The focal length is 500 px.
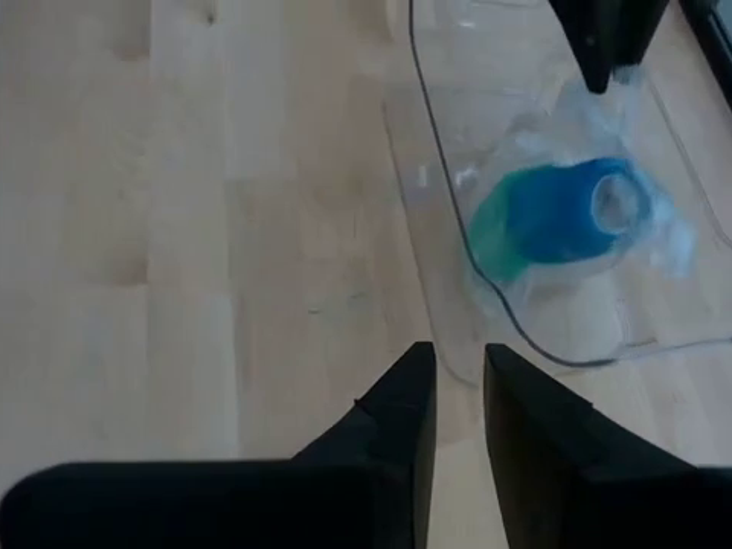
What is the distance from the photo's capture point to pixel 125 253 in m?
0.28

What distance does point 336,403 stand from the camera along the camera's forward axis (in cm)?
27.6

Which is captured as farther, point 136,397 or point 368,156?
point 368,156

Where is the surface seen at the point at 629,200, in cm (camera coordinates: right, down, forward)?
(13.2, -3.7, 23.9)

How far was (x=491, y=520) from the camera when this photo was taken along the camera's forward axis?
267 mm

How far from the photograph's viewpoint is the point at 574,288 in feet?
1.11

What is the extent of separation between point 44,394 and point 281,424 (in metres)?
0.11

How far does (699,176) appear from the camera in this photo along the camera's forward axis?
411 millimetres

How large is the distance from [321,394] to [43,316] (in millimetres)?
145

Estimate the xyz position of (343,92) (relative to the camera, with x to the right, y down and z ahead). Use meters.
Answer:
(-0.015, -0.131, 0.360)

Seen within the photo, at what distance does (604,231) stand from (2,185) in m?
0.32

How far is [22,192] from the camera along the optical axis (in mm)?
286

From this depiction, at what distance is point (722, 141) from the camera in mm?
436

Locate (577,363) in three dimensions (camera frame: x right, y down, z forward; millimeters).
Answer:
(139, 59, 315)

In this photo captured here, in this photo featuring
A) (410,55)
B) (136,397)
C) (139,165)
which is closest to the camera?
(136,397)

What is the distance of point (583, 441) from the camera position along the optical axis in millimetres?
62

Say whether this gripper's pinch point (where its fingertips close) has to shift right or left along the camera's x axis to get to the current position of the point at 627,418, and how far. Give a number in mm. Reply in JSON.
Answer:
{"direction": "right", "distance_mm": 150}

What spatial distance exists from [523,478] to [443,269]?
0.823ft

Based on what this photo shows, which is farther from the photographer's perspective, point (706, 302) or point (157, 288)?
point (706, 302)

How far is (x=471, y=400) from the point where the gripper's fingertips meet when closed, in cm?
19.7

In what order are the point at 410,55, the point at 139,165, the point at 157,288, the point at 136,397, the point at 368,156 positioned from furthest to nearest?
1. the point at 410,55
2. the point at 368,156
3. the point at 139,165
4. the point at 157,288
5. the point at 136,397

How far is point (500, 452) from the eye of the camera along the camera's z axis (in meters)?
0.09

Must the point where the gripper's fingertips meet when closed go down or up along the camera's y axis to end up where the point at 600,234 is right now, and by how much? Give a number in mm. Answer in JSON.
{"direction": "up", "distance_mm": 39}

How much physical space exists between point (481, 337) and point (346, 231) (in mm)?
108

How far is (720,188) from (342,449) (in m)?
0.48

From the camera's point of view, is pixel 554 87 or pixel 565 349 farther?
pixel 554 87

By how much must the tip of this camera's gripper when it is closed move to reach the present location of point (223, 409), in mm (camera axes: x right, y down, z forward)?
(-94, 51, 156)
